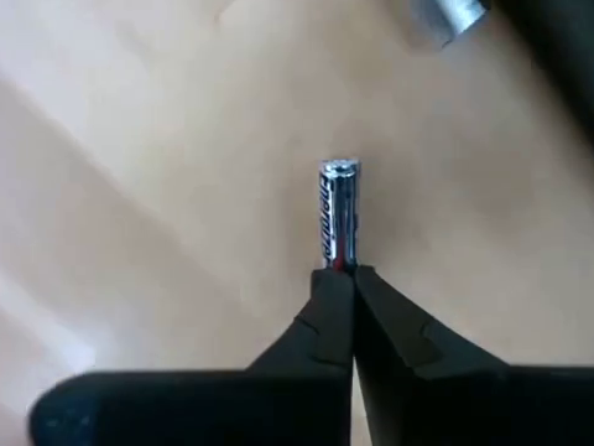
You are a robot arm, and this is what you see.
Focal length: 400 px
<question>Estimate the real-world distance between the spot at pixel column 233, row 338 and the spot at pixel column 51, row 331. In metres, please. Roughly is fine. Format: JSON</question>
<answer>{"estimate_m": 0.06}</answer>
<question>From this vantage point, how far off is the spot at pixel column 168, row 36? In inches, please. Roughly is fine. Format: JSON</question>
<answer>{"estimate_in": 4}</answer>
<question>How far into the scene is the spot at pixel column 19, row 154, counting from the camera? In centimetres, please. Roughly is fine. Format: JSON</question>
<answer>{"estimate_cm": 11}</answer>
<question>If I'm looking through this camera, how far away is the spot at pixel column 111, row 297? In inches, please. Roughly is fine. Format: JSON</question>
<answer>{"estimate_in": 5}</answer>
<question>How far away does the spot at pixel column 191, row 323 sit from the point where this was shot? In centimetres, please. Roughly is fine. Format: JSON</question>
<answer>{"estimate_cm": 12}</answer>
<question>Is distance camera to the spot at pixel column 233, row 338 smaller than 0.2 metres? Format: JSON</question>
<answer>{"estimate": true}</answer>
